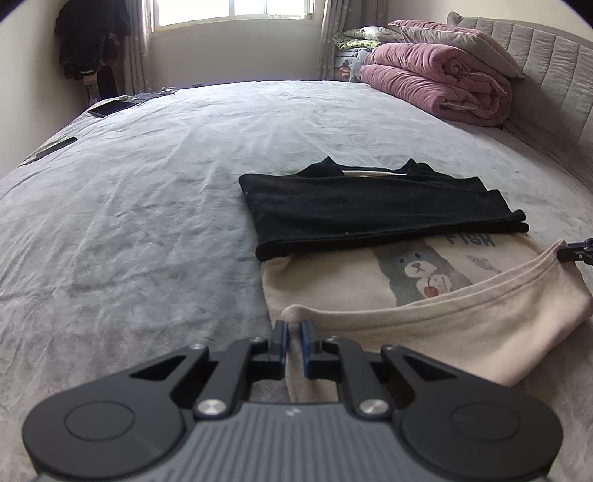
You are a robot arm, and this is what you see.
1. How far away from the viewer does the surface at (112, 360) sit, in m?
About 0.168 m.
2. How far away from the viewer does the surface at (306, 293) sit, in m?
About 0.221 m.
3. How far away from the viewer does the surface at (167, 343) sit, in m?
About 0.184 m.
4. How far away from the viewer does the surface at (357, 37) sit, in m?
About 1.575 m.
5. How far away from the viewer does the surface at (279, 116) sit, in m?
About 0.635 m.
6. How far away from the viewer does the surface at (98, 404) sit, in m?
About 0.050 m.
